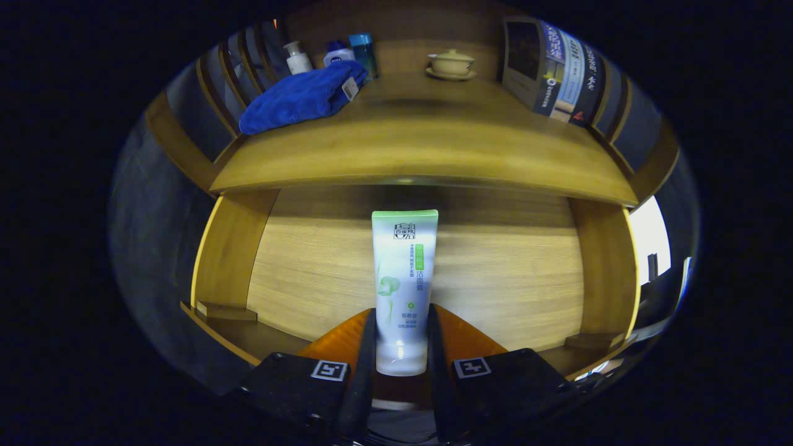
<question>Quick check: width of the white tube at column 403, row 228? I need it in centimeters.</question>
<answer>Around 3.3 cm across.</answer>
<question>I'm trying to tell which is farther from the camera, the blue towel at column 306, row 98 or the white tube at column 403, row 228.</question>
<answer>The blue towel is further away.</answer>
